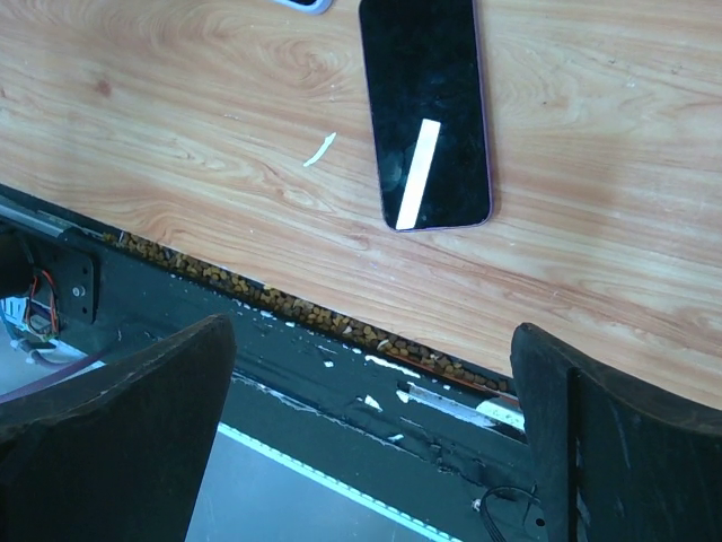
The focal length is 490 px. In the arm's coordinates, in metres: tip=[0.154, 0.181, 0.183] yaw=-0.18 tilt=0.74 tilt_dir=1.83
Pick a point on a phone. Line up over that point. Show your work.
Phone: pixel (420, 33)
Where the gripper would land: (483, 241)
Offset right in the image ~ -0.039 m
Offset up in the image ~ 0.123 m
Image right, in the arm's axes = (cos(yaw), sin(yaw)) = (cos(-0.18), sin(-0.18)) = (0.984, -0.179)
Image up, in the arm's axes = (-sin(yaw), cos(yaw)) = (0.179, 0.984)
Move = offset right * image right + offset up * image up = -0.039 * (0.984, -0.179) + 0.123 * (0.179, 0.984) = (-0.016, 0.128) m
Goal = tip + move = (0.154, 0.181) + (-0.016, 0.128) = (0.138, 0.309) m
Length of the move = sqrt((-0.016)**2 + 0.128**2) = 0.129 m
Already lined up (within 0.02 m)? 0.129 >= 0.02, so no
